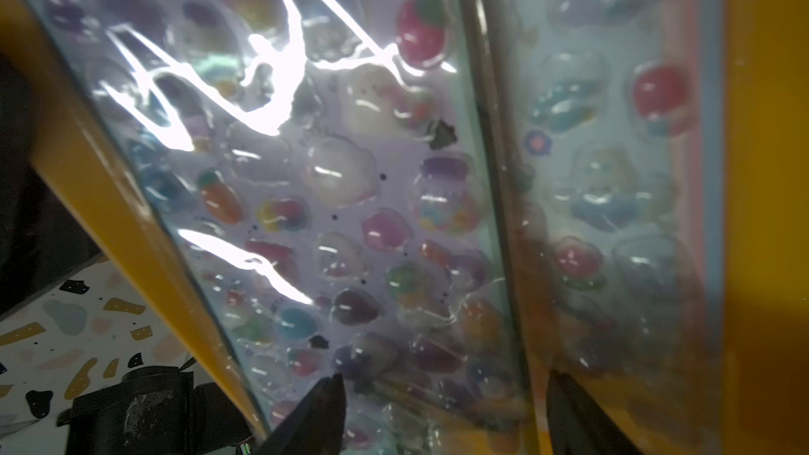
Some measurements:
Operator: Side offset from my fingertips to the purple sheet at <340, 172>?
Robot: 2.5 centimetres to the left
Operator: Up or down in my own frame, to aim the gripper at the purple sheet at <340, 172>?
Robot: up
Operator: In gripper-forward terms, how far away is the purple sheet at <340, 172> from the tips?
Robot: roughly 0.6 centimetres
